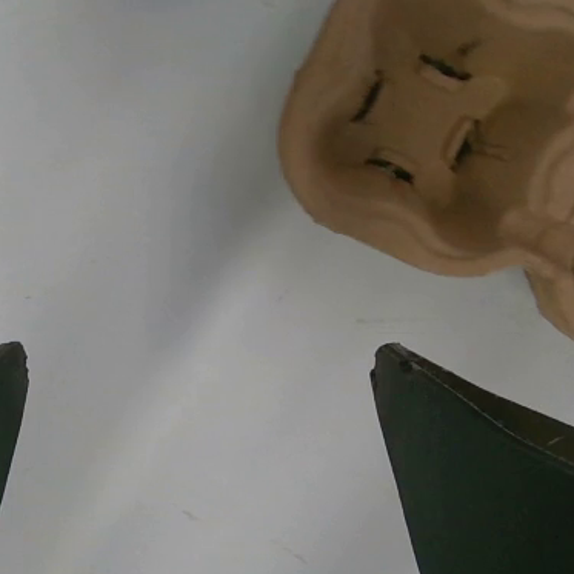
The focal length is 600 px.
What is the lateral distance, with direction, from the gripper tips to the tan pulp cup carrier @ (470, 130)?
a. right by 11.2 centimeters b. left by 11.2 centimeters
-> a
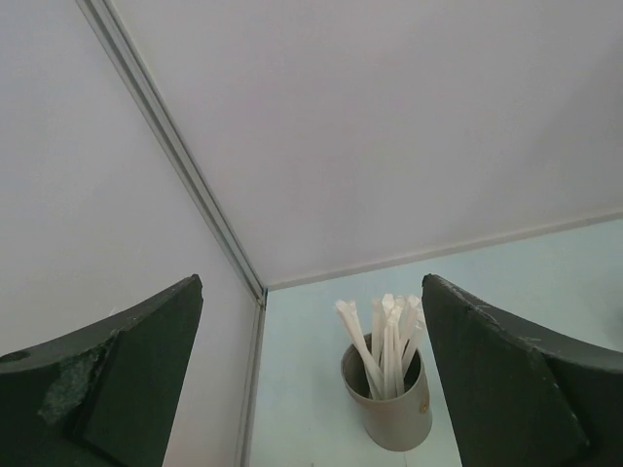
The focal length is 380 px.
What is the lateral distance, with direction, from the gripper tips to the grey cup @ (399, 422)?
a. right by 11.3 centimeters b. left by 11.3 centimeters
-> a
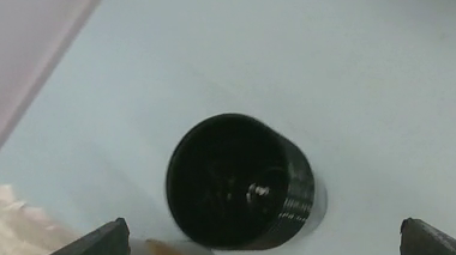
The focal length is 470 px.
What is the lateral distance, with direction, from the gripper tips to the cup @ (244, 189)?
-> Left by 1.7 centimeters.
